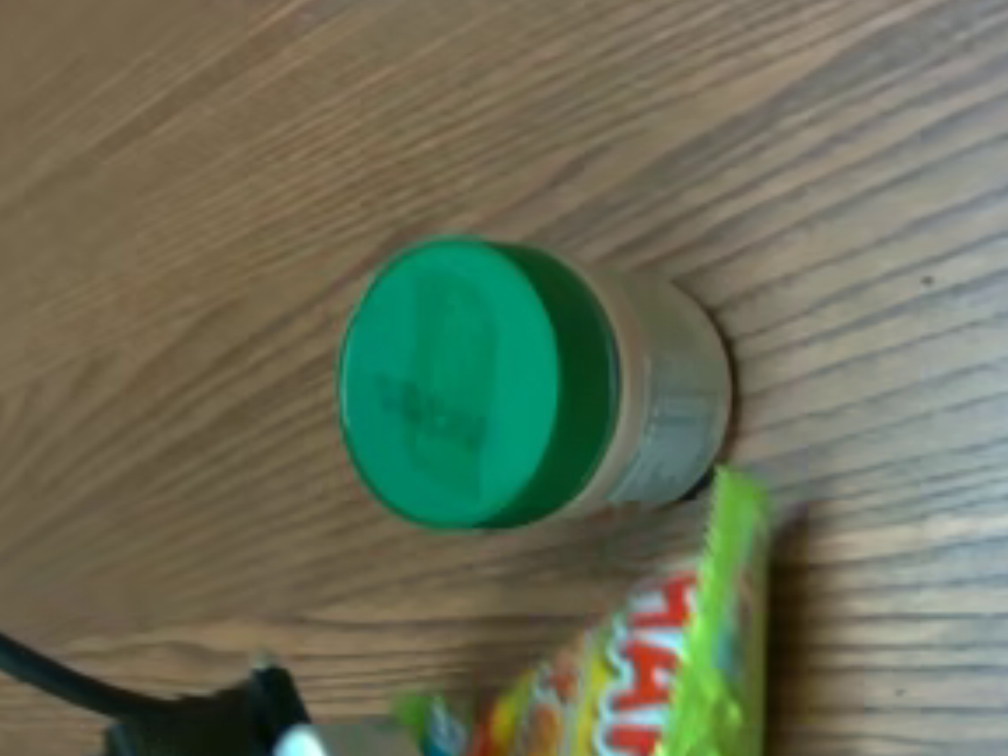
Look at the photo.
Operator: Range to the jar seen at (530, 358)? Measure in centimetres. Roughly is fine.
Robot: 24cm
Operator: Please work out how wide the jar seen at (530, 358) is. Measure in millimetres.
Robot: 59mm
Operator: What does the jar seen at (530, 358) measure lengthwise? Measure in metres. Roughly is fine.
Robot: 0.10m
